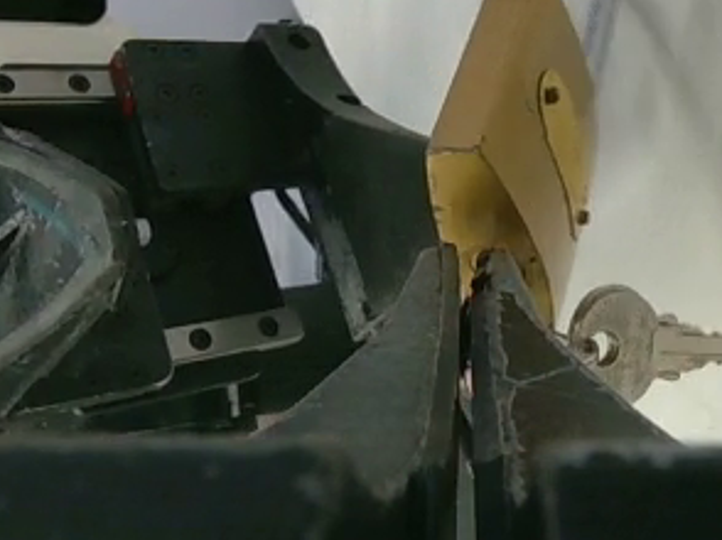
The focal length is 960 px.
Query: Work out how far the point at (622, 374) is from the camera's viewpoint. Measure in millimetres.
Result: About 153 mm from the camera.
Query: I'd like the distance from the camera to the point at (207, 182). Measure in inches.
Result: I'd estimate 10.5 in.
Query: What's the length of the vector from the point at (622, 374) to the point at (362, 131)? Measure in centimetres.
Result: Around 11.5 cm, point to point.
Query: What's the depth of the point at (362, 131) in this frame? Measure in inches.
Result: It's about 9.7 in away.
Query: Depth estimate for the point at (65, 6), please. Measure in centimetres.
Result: Approximately 28.3 cm.
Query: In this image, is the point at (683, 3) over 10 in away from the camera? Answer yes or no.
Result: no
